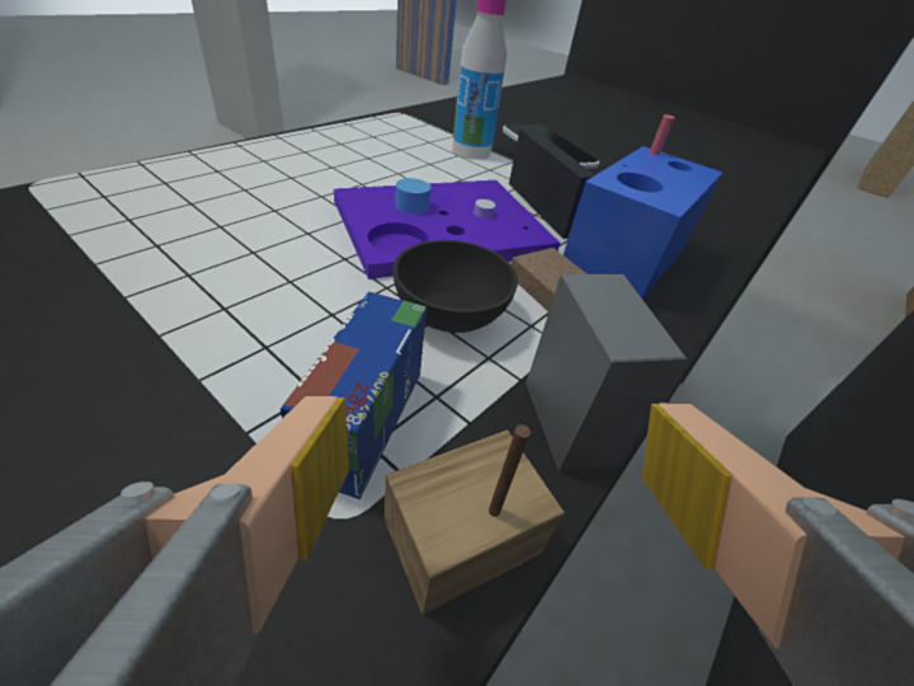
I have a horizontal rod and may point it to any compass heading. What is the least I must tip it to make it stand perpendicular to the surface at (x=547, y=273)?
90°.

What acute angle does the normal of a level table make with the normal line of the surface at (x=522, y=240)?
2°.

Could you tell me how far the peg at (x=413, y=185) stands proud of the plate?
2 cm.

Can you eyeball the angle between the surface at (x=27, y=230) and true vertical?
90°.

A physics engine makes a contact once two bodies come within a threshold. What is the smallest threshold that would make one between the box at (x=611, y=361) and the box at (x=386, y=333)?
7 cm.

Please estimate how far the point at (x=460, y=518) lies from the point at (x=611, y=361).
9 cm.

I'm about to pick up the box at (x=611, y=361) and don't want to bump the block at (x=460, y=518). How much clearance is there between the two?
3 cm.

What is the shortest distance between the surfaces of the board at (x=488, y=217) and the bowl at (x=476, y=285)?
2 cm.

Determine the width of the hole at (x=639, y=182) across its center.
4 cm.

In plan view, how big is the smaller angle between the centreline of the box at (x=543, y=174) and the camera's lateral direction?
69°.

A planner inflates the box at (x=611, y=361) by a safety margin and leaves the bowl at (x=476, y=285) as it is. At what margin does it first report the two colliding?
4 cm.

